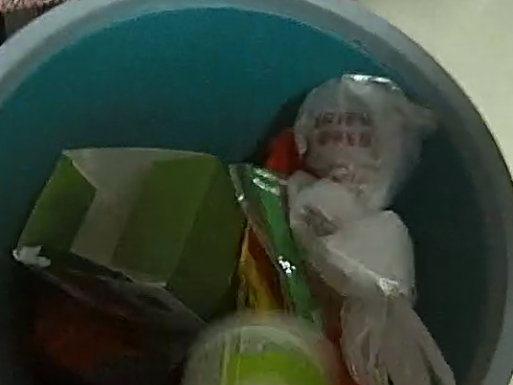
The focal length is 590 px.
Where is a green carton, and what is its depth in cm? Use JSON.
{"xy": [134, 230], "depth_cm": 23.1}
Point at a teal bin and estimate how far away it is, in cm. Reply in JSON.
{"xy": [197, 56], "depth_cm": 25.9}
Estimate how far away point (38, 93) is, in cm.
22.6
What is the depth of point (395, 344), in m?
0.20
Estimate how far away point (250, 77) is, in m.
0.27
